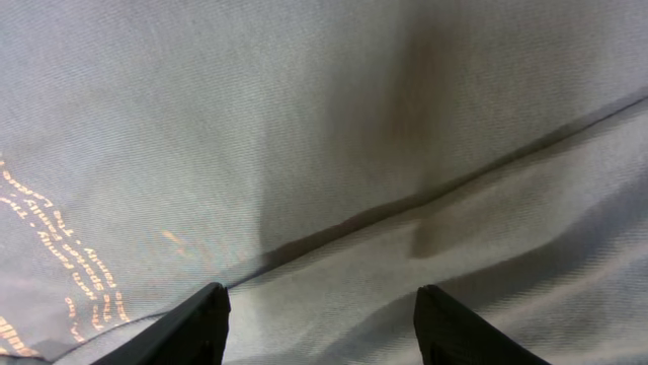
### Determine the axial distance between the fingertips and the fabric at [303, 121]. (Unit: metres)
0.03

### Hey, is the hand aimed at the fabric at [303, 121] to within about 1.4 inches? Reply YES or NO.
NO

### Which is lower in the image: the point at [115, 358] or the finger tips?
the point at [115, 358]

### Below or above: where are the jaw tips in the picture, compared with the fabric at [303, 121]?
below

